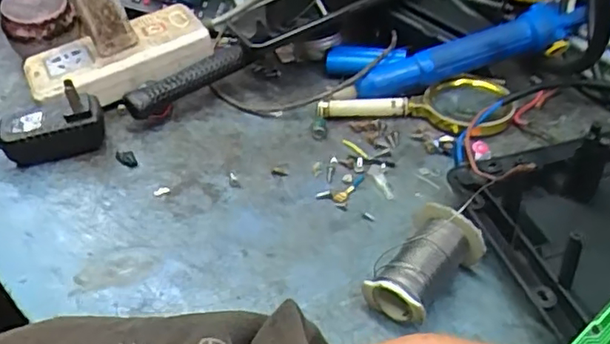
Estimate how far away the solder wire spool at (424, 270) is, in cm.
33.4
